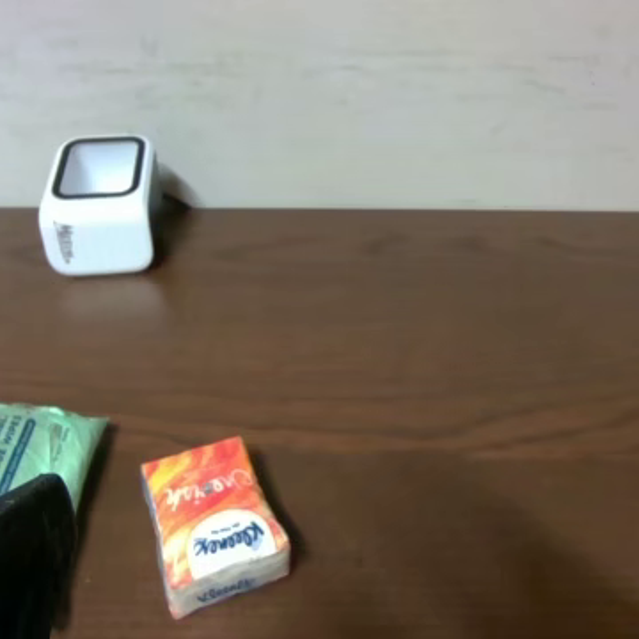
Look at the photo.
measured depth of the orange snack packet = 242 mm
width (the orange snack packet) = 48 mm
